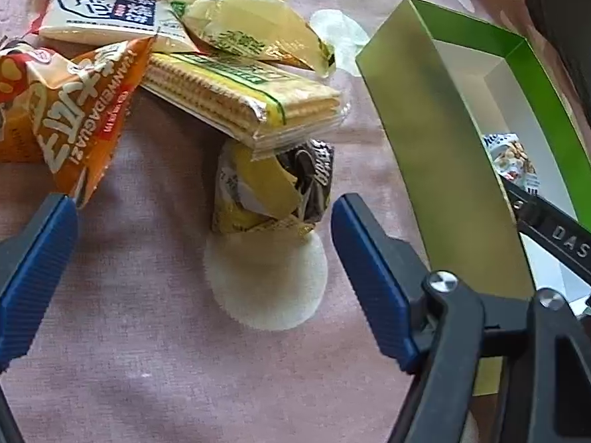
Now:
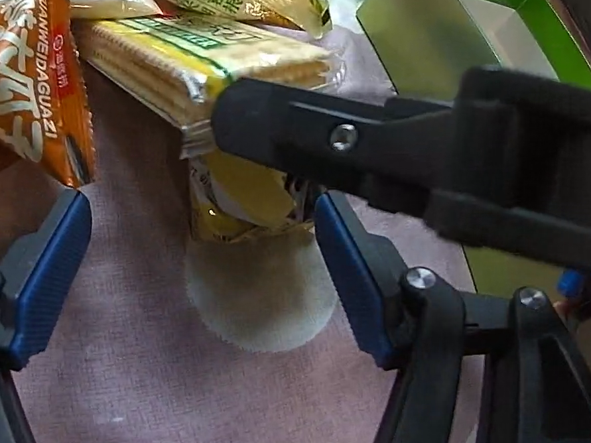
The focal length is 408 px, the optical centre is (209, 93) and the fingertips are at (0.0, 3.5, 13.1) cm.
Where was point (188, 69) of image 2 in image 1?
[252, 99]
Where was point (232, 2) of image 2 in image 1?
[256, 45]
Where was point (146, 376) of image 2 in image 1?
[169, 342]
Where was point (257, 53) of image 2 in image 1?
[294, 89]
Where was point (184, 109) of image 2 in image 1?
[245, 128]
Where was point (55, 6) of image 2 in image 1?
[139, 65]
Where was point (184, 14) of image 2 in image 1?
[219, 54]
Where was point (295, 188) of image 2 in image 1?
[301, 190]
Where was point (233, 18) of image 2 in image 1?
[256, 59]
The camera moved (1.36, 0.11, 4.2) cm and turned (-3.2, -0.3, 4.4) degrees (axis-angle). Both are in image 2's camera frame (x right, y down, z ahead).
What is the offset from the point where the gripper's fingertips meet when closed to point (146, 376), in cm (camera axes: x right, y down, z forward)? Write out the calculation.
Same point in image 1: (169, 342)
Lens distortion: too large to triangulate
Depth ≈ 11.6 cm
Right of the camera ≈ -2.2 cm
Down from the camera ≈ 9.9 cm
From the fingertips = (right, down, depth) − fingertips = (-2.2, 9.9, 11.6) − (0.0, 3.5, 13.1) = (-2.2, 6.4, -1.5) cm
Would the fingertips close on that exact spot? no
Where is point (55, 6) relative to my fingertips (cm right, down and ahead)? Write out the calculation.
Same point in image 1: (139, 65)
Lens distortion: too large to triangulate
Depth ≈ 12.9 cm
Right of the camera ≈ -5.2 cm
Down from the camera ≈ -3.0 cm
From the fingertips = (right, down, depth) − fingertips = (-5.2, -3.0, 12.9) − (0.0, 3.5, 13.1) = (-5.2, -6.5, -0.2) cm
Would the fingertips close on that exact spot? no
